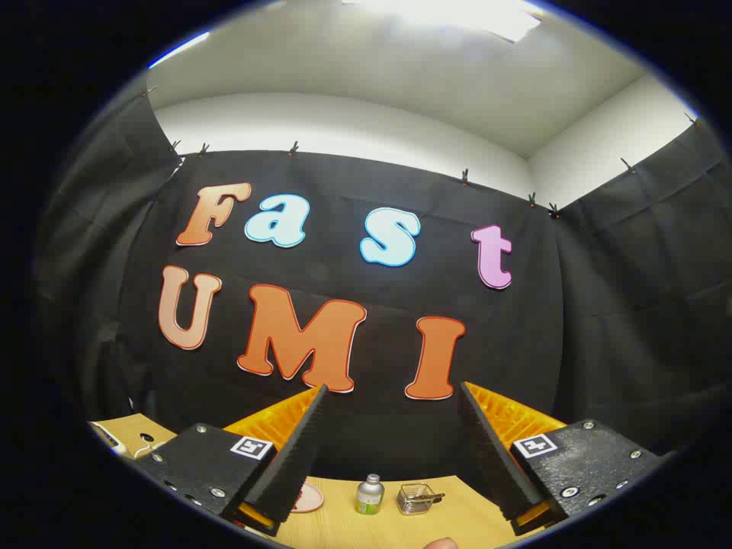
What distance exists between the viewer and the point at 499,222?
960 millimetres

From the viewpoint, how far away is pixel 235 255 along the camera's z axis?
809 mm

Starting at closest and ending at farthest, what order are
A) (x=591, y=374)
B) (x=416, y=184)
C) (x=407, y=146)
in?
(x=591, y=374) < (x=416, y=184) < (x=407, y=146)

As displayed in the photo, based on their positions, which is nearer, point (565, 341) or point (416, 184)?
point (565, 341)

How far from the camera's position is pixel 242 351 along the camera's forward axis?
67.2 centimetres

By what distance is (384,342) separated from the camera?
2.297 ft

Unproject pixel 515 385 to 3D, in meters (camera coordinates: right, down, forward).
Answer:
(0.484, 0.424, 0.644)

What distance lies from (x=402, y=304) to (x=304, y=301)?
0.984ft

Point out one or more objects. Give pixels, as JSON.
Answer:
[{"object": "wooden counter", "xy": [391, 527]}, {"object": "clear square container", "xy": [416, 499]}, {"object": "silver cap", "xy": [372, 478]}]

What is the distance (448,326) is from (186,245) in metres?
1.05

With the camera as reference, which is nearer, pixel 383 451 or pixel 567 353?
pixel 383 451

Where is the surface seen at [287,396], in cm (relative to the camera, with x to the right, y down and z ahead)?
(-24.3, 40.0, 62.7)

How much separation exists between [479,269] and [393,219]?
0.38 metres

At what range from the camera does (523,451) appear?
0.178 feet

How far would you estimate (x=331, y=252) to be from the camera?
822 millimetres

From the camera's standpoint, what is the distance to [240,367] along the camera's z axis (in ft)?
2.13

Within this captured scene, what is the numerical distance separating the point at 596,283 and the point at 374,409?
1.00 metres

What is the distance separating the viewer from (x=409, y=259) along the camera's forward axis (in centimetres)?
82.3
